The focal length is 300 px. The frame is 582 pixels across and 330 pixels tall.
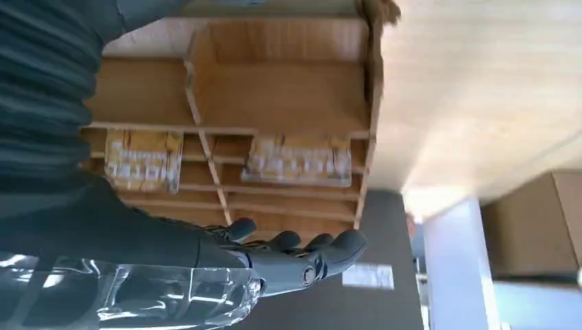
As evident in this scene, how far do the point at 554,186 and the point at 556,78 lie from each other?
204 millimetres

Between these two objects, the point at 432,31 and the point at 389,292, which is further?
the point at 389,292

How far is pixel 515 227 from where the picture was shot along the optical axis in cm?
42.5

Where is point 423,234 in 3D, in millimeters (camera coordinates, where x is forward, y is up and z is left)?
(646, -146, -288)

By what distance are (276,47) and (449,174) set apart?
1.077 ft

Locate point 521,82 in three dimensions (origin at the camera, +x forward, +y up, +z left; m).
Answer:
(0.230, 0.067, -0.180)

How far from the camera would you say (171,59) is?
0.661ft

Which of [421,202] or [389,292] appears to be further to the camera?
[421,202]

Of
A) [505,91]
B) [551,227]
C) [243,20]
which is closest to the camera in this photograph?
[243,20]

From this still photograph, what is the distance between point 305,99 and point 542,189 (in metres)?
0.377

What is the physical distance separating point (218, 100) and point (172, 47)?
51mm

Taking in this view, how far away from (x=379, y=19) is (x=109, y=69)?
0.179 meters

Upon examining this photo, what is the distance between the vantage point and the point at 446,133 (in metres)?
0.309

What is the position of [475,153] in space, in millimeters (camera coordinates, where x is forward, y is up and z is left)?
(345, 16, -214)

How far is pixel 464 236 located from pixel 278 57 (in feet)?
1.488

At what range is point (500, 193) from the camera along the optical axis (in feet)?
1.485

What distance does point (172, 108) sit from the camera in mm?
184

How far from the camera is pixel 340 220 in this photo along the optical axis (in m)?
0.245

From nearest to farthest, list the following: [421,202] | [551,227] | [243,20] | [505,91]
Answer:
1. [243,20]
2. [505,91]
3. [551,227]
4. [421,202]

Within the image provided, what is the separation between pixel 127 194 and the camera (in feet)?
0.786

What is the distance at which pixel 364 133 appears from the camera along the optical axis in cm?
16.6

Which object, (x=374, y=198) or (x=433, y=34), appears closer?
(x=433, y=34)

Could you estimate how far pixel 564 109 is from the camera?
258 mm
